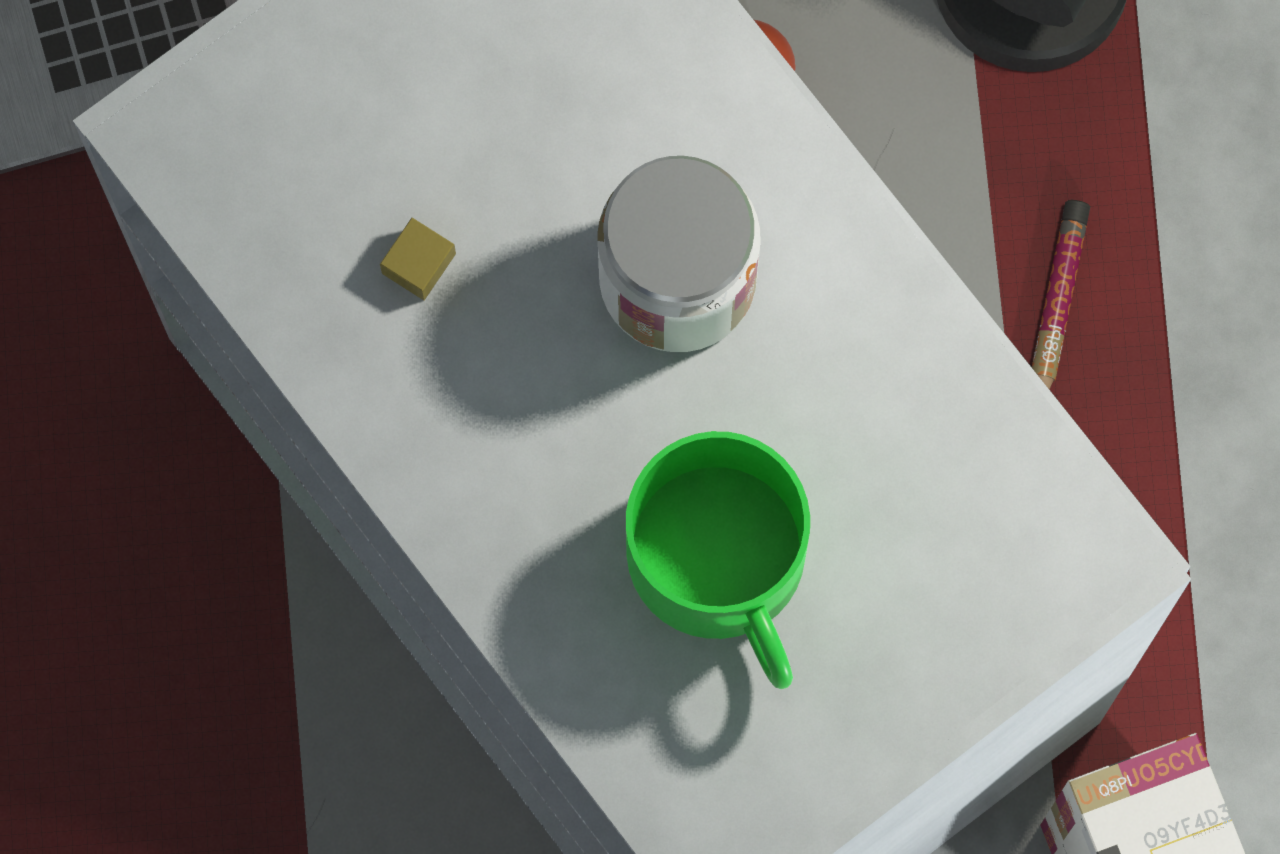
What's the range from the camera to the block at (418,258)? Measure in cm.
Answer: 234 cm
What's the range from the camera to the surface at (104,39)? Measure in cm.
Answer: 288 cm
What's the range from the camera to the marker at (1060,290)? Measure in cm.
Answer: 284 cm
What's the range from the camera to the jar at (678,254)? Measure in cm.
Answer: 226 cm
What's the range from the camera to the mug at (720,540)? Measure in cm.
Answer: 233 cm
What's the range from the camera to the surface at (754,7)? Measure in cm.
Answer: 289 cm
